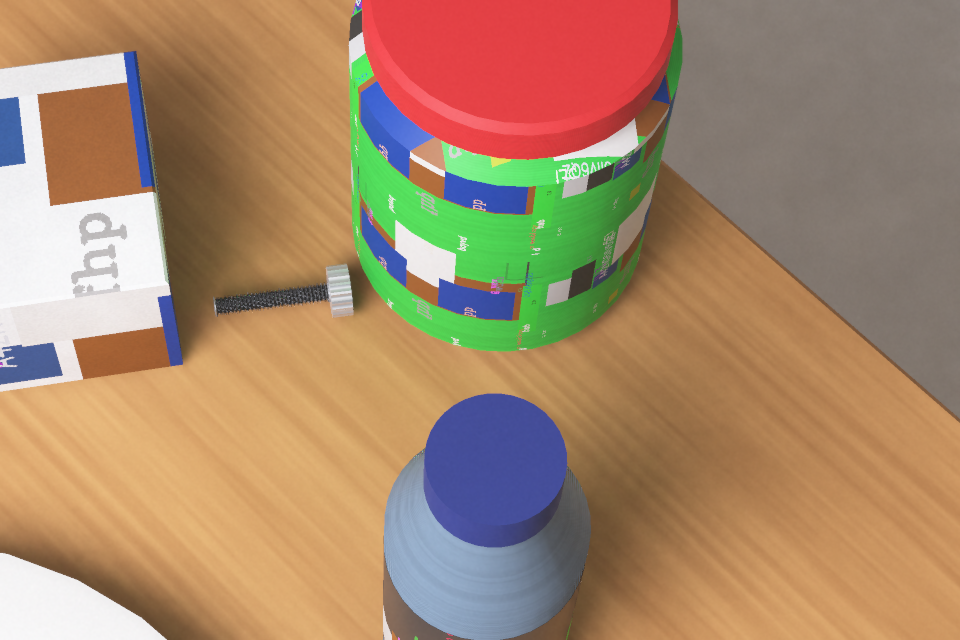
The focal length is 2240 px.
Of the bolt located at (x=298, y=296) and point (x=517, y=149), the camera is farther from the bolt located at (x=298, y=296).
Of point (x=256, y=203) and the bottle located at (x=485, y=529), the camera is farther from point (x=256, y=203).
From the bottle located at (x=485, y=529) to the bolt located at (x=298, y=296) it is 6.5 inches.
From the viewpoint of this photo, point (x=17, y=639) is 22.1 inches away.
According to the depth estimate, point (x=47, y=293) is 22.3 inches from the camera.
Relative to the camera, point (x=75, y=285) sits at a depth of 22.3 inches.
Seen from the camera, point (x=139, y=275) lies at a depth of 22.4 inches.
